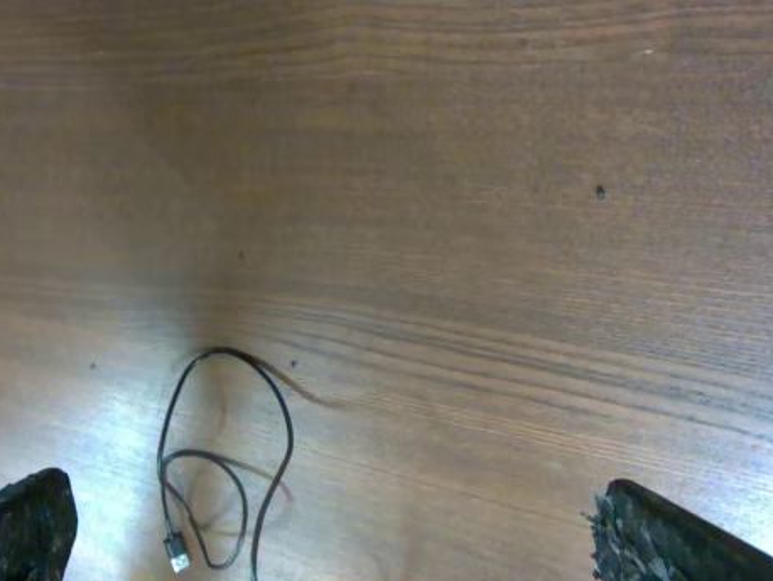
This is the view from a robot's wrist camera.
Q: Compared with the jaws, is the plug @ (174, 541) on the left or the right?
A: Left.
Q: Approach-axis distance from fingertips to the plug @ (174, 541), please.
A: 9.8 inches.
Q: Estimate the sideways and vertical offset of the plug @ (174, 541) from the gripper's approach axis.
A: 5.4 inches to the left, then 11.3 inches down.
